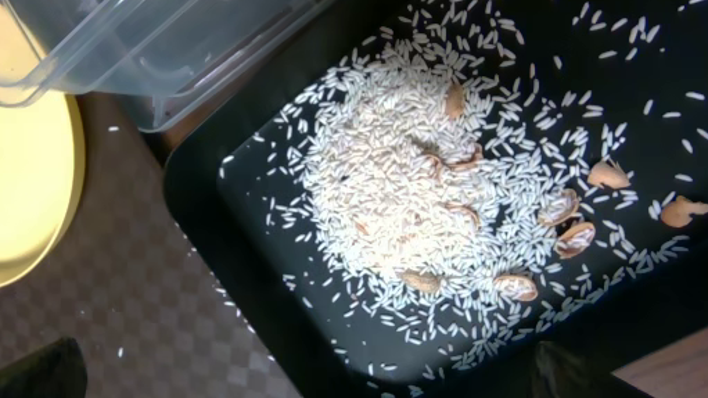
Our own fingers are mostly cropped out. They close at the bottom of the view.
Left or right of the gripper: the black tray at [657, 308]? Right.
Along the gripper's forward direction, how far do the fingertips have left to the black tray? 3 in.
